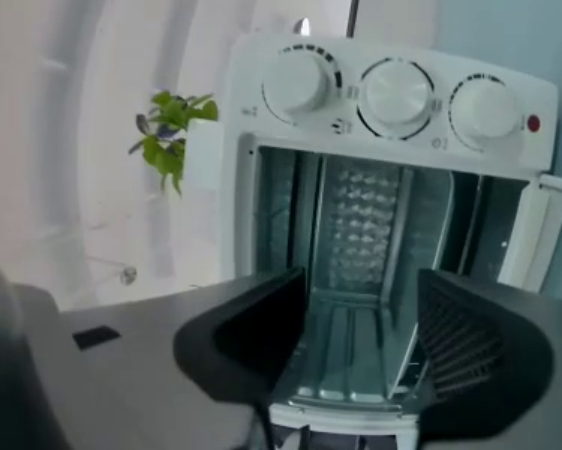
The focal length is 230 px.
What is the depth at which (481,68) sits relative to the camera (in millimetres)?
81

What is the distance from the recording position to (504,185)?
0.135m

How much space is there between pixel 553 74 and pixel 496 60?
0.388 feet

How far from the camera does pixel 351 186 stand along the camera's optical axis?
0.380 meters

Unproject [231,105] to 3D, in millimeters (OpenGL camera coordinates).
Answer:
(-38, 79, -147)

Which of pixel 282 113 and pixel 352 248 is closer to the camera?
pixel 282 113

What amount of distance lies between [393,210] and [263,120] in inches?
12.29

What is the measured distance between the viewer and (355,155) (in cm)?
13.5

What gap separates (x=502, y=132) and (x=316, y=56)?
12.8 centimetres

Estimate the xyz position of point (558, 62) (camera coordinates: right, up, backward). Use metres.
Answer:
(0.225, 0.126, -0.061)

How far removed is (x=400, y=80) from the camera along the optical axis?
0.094 meters

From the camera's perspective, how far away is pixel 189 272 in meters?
4.145

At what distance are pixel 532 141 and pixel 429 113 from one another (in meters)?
0.084

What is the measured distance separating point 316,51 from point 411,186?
0.951 feet

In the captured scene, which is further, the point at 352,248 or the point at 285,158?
the point at 352,248

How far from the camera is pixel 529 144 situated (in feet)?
0.278

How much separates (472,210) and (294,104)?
0.191m

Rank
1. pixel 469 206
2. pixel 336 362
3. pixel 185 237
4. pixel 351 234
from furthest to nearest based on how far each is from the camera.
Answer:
pixel 185 237 > pixel 351 234 > pixel 336 362 > pixel 469 206

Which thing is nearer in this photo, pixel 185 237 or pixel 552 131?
pixel 552 131

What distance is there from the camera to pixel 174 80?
2.869 meters

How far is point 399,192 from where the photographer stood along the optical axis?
35.0 centimetres

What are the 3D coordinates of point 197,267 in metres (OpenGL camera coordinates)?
(-1.488, -0.772, -4.288)

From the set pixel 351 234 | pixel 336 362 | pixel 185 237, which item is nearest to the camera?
pixel 336 362
